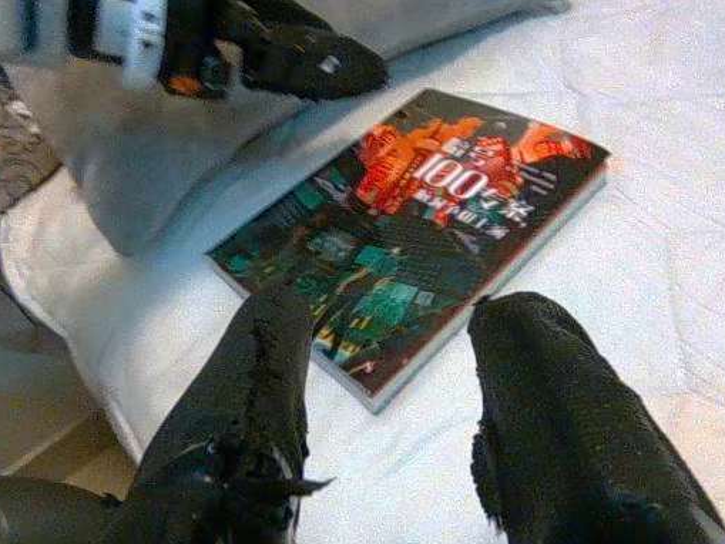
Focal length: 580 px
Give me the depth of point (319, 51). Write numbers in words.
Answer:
ten inches
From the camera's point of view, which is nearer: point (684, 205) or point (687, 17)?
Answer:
point (684, 205)
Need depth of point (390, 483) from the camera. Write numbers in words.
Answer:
nine inches
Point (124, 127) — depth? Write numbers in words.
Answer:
thirteen inches
